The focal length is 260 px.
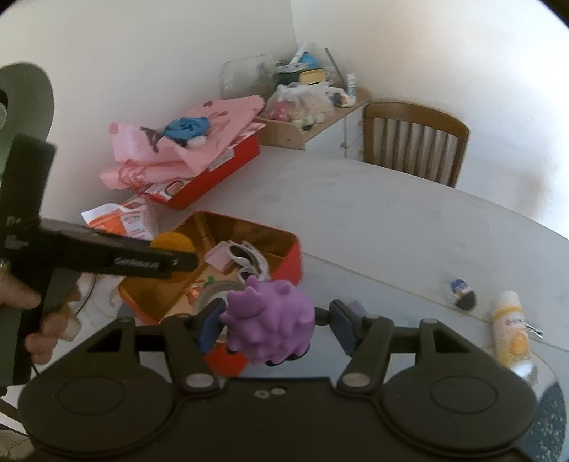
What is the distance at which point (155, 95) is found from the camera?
0.56 metres

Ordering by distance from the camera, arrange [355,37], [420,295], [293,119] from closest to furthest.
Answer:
[420,295] < [293,119] < [355,37]

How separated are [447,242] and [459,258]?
0.04 meters

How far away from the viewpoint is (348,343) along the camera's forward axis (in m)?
0.10

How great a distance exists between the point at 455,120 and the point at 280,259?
90.9cm

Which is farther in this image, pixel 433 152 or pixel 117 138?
pixel 433 152

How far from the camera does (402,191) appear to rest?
0.47m

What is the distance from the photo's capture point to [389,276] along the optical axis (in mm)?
337

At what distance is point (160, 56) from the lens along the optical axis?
20.44 inches

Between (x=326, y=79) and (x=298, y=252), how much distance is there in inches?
36.04

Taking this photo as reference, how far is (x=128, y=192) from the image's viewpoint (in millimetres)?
598

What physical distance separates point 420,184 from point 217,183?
44.2 cm

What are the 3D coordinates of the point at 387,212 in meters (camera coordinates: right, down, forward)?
(0.188, -0.054, 0.435)

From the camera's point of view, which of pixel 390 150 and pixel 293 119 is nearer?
pixel 293 119

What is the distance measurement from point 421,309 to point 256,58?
83.3cm

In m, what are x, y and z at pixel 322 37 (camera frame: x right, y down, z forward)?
(0.186, -0.907, 0.898)

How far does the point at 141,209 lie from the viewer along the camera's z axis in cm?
40.1

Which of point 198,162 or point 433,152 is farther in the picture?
point 433,152

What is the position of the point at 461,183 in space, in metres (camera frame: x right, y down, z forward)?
(0.818, -0.268, 0.972)

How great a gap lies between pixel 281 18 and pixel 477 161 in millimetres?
1042

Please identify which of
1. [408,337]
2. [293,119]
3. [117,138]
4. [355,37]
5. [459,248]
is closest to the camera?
[408,337]

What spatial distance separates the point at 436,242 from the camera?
0.37 m

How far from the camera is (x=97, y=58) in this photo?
15.25 inches
